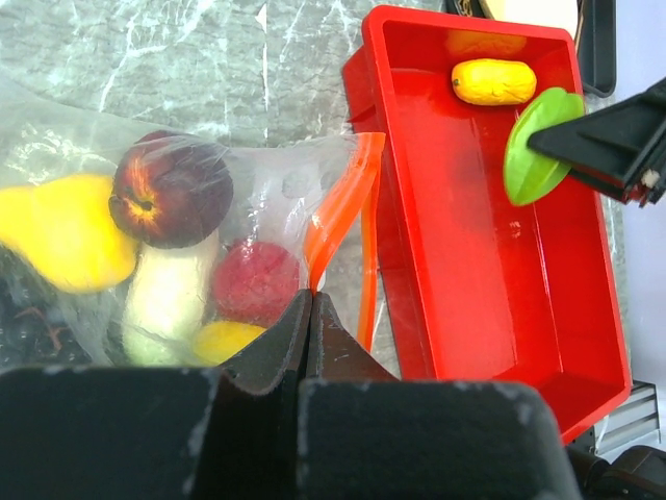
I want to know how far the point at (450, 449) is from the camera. 30 millimetres
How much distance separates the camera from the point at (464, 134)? 472 millimetres
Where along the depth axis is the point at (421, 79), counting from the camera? 445 millimetres
